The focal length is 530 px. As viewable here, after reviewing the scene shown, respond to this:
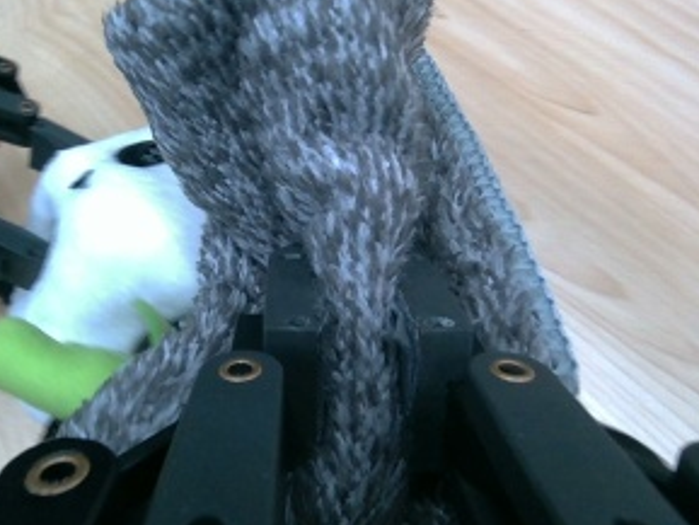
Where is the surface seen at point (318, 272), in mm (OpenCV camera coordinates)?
(-6, 2, 89)

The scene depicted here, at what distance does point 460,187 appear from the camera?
4.22 inches

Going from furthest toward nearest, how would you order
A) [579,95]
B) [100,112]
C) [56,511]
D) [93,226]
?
[100,112]
[579,95]
[93,226]
[56,511]

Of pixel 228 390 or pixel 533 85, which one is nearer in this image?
pixel 228 390

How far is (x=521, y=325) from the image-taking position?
95 mm

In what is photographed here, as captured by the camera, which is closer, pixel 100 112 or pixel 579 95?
pixel 579 95

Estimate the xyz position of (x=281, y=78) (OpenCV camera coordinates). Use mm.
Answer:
(-12, -32, 91)

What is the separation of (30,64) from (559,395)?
38.6 cm

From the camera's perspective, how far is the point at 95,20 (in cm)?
33.9

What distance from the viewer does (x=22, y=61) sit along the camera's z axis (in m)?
0.334

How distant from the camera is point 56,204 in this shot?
0.537 feet

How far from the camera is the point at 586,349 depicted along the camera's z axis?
218mm

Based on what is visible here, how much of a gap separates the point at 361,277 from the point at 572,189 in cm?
19.1

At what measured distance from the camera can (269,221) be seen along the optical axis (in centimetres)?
10.3

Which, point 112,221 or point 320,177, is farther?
point 112,221

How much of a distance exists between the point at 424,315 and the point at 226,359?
0.030 m

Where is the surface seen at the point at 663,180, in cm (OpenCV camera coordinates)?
(13.7, -3.6, 24.2)

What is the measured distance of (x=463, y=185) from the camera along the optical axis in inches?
4.24

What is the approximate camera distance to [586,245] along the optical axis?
0.235 metres

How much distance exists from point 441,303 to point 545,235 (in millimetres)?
171

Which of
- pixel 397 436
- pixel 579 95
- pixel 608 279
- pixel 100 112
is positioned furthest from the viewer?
pixel 100 112

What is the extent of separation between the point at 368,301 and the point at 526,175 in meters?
0.190

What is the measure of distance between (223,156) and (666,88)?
0.794 ft
